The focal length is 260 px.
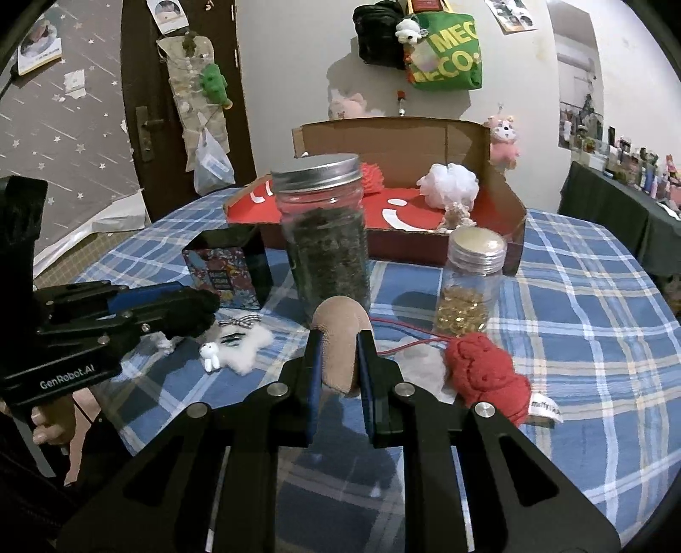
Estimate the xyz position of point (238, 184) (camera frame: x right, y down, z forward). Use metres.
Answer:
(-0.600, -0.519, 1.434)

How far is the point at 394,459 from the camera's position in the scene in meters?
0.114

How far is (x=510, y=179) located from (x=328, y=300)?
4.374 feet

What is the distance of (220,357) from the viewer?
0.173m

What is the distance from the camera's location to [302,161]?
0.521ft

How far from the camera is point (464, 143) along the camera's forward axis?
38.4cm

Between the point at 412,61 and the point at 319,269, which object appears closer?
the point at 319,269

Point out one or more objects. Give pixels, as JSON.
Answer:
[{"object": "white mesh puff", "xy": [449, 185]}]

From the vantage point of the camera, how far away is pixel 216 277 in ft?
0.719

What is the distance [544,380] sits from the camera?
0.130 metres

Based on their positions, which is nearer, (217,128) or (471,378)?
(471,378)

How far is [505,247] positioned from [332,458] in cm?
16.2

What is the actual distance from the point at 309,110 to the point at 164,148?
777mm

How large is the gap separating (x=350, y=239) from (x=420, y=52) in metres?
1.083

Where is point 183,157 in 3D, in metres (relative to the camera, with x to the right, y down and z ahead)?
(-0.748, -0.551, 1.020)

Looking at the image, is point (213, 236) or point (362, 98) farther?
point (362, 98)

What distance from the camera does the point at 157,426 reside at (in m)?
0.129

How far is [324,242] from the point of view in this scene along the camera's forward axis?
15.6 cm
